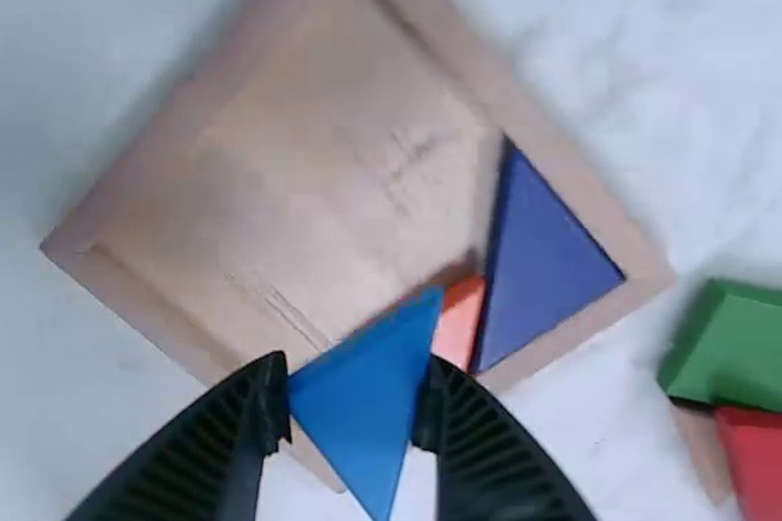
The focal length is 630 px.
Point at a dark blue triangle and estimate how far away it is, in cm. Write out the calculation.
Position in the image: (543, 258)
Edges: (486, 256), (623, 275)
Span in the image = sqrt((623 - 486)^2 + (275 - 256)^2) = 138 px
True span: about 3.5 cm
Depth = focal length * true span / span in the image = 630 * 3.5 / 138 = 16.0 cm
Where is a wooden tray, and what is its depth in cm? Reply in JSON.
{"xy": [290, 200], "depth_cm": 16.6}
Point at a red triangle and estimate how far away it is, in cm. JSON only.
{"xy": [754, 469], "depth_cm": 18.2}
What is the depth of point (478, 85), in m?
0.145
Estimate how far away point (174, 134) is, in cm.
15.9
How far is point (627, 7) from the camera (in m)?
0.142
